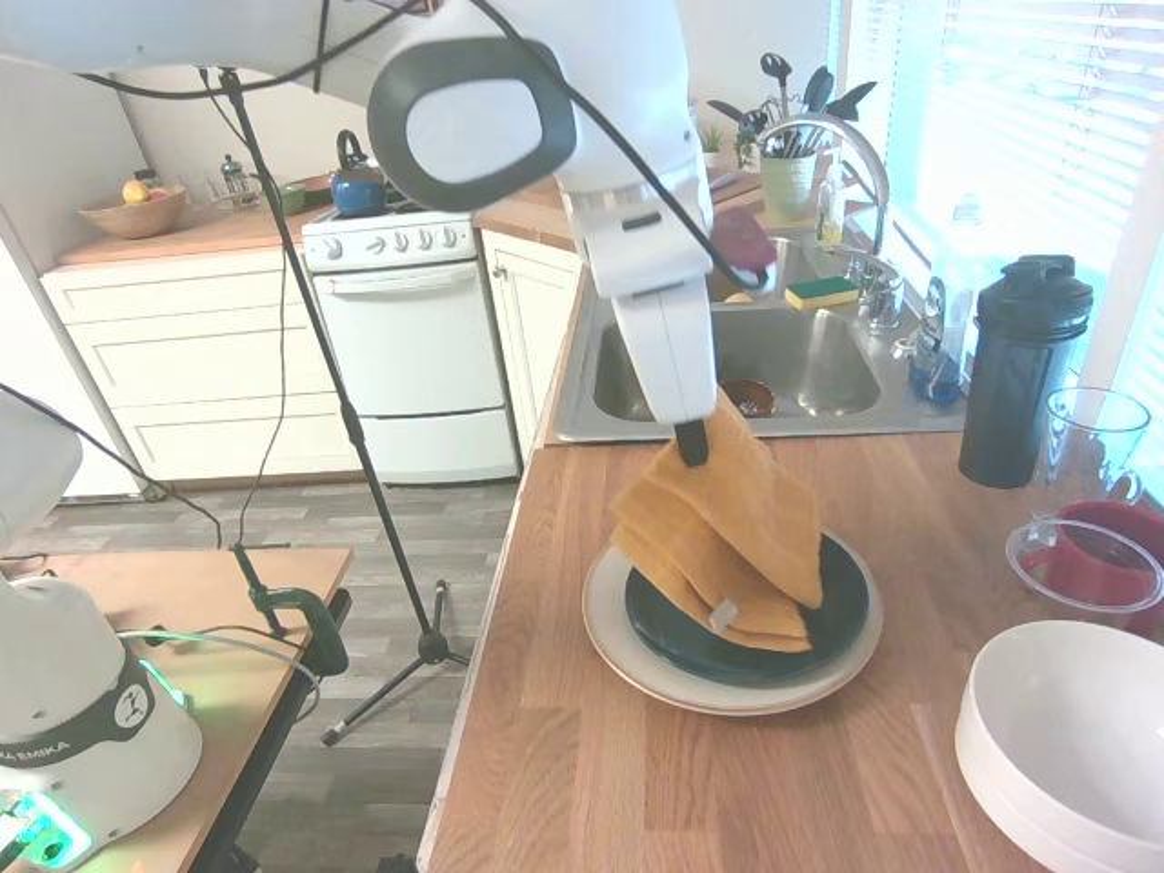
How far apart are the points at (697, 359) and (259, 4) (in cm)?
33.3
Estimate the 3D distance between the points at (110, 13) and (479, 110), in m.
0.191
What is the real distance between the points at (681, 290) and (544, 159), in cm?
9.9
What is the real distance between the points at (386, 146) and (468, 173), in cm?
4.5
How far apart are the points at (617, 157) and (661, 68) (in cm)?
4.8
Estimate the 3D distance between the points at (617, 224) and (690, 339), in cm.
7.6
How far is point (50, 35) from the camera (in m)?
0.339
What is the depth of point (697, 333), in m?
0.379
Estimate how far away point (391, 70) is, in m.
0.350
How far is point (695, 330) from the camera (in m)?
0.378
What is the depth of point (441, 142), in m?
0.359
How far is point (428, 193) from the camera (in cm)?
38.0
